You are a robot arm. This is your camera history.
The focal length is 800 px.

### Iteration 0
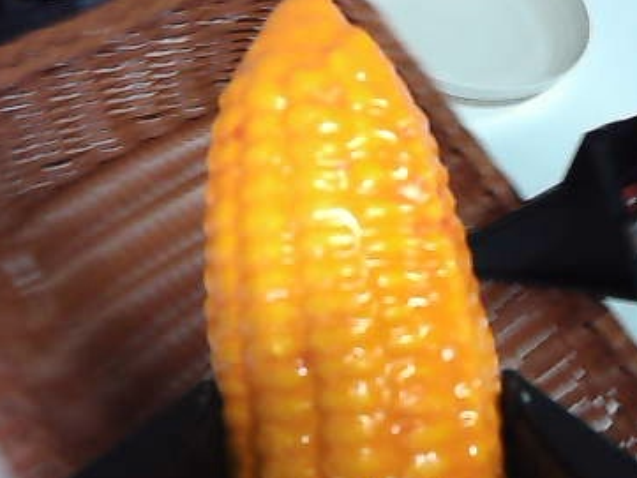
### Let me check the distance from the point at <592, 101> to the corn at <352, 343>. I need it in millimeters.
556 mm or so.

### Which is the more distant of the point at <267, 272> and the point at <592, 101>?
The farther one is the point at <592, 101>.

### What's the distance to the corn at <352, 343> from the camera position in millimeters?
109 mm from the camera.

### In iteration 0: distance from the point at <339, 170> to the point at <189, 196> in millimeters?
Looks like 332 mm.


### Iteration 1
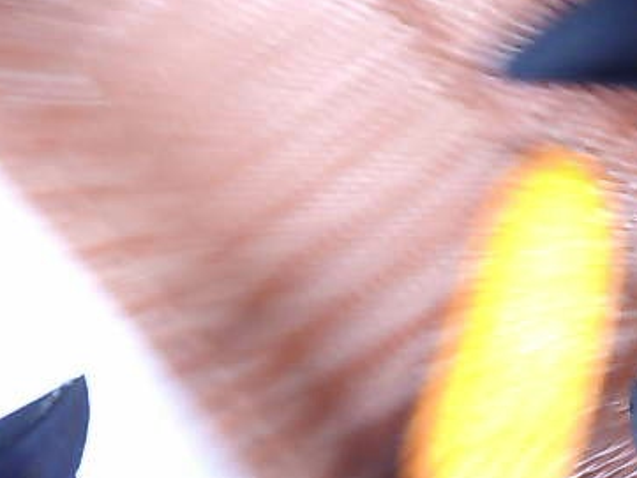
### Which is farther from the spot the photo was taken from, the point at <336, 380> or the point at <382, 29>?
I'd go with the point at <382, 29>.

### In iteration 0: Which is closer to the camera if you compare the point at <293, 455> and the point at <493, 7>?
The point at <293, 455>, by the look of it.


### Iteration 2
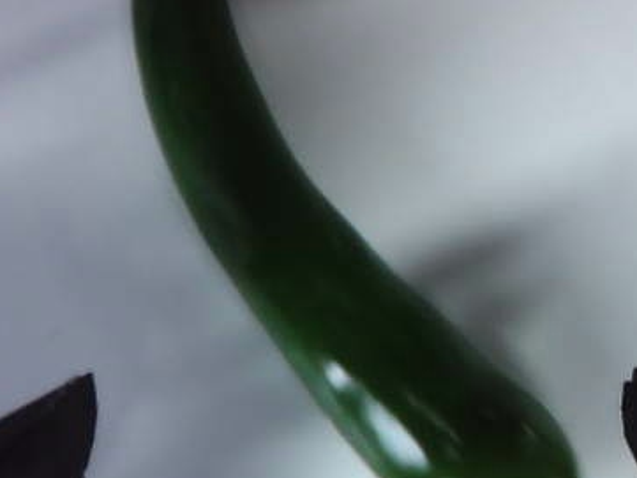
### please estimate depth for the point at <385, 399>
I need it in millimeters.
135 mm, roughly.

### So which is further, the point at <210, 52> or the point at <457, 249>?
The point at <457, 249>, I'd say.

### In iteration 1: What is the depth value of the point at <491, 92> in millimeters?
Its depth is about 324 mm.

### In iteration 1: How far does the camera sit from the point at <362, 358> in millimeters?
About 293 mm from the camera.

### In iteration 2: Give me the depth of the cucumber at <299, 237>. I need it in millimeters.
Its depth is about 140 mm.

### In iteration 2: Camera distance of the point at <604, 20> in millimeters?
I'd estimate 179 mm.

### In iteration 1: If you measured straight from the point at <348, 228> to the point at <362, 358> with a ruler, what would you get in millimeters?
About 51 mm apart.

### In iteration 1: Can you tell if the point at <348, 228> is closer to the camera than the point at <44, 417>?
nope

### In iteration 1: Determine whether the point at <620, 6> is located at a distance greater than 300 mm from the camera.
nope

